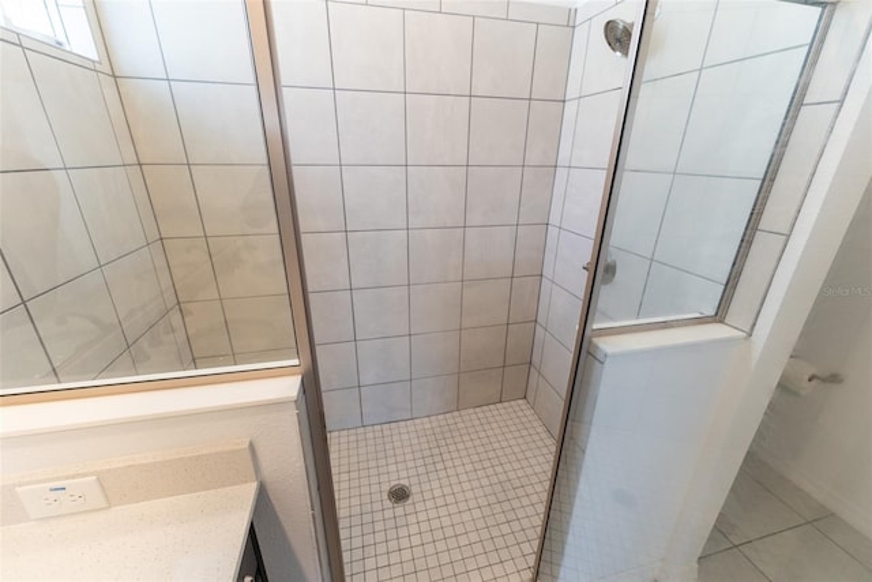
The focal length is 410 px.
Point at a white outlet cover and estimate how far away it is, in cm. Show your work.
Position in the image: (61, 498)
Edge pixels: (22, 500), (104, 494)
Size in the image = √((104 − 22)² + (500 − 494)²) = 82 px
Physical size ≈ 11.0 cm
Distance = focal length × physical size ÷ size in the image = 410 × 11.0 ÷ 82 = 55.0 cm
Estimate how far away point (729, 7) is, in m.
0.71
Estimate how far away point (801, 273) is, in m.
0.67
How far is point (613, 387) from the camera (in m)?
0.76
